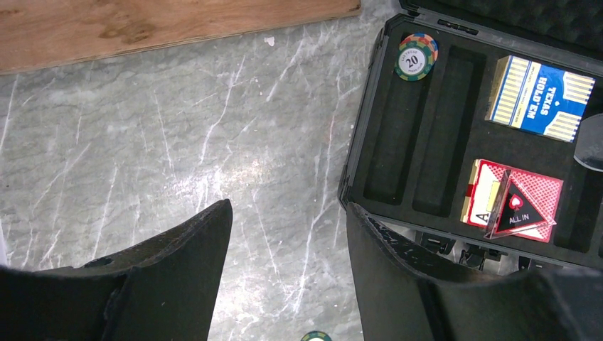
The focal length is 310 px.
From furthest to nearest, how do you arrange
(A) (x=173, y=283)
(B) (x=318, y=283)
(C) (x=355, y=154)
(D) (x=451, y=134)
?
(B) (x=318, y=283) > (D) (x=451, y=134) > (C) (x=355, y=154) > (A) (x=173, y=283)

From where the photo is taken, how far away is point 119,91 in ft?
1.122

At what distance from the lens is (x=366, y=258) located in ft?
0.343

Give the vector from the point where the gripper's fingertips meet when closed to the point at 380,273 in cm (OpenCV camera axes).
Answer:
(2.9, 1.1, -6.2)

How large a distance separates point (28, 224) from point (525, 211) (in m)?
0.525

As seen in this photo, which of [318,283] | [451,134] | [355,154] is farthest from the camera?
[318,283]

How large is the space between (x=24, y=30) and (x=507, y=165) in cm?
52.5

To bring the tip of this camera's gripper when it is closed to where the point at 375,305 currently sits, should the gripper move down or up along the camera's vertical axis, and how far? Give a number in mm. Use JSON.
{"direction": "down", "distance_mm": 23}

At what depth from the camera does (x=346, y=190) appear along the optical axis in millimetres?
305

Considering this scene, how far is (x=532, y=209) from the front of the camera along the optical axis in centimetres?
29.8

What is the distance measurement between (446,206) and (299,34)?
0.251 meters

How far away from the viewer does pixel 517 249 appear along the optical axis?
312 mm

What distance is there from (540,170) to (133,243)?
446 millimetres

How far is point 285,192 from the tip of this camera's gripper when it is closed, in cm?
20.5

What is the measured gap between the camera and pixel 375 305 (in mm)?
92

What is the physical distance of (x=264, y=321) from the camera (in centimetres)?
35.3

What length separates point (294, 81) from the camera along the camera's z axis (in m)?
0.354

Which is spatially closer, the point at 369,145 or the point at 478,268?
the point at 369,145

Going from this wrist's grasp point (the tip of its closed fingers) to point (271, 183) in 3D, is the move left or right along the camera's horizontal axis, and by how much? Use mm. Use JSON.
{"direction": "left", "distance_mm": 27}

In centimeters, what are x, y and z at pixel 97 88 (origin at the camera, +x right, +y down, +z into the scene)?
(-22.8, -9.4, 34.1)

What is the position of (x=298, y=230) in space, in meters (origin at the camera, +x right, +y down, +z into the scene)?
(-0.003, 0.067, 0.355)

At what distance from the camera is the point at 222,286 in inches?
13.78

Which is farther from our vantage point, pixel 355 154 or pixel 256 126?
pixel 256 126

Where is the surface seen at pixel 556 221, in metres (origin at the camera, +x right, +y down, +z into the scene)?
(0.263, 0.050, 0.312)

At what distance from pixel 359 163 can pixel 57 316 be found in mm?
276

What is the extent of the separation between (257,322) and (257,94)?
26.3cm
